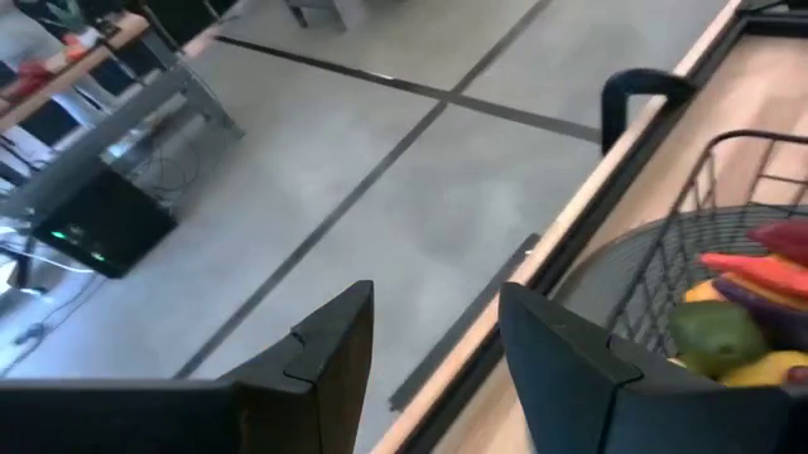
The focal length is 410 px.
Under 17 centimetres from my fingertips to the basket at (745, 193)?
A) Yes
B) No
B) No
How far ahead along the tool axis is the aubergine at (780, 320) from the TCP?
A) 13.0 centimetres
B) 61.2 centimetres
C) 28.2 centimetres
A) 13.0 centimetres
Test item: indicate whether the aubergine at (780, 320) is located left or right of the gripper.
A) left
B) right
B) right
